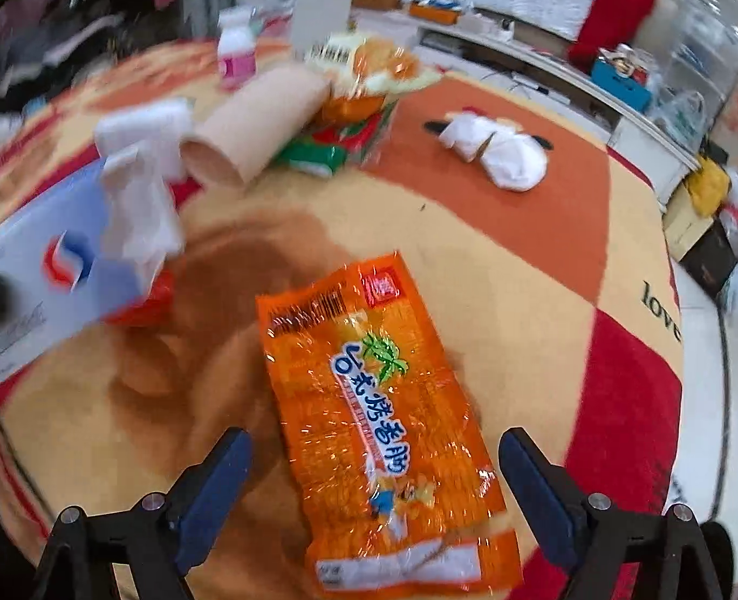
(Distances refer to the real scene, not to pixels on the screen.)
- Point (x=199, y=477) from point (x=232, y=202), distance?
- about 165 mm
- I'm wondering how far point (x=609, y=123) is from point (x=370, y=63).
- about 1682 mm
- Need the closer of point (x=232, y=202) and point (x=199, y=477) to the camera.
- point (x=199, y=477)
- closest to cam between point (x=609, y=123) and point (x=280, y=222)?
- point (x=280, y=222)
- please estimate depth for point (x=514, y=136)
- about 204 mm
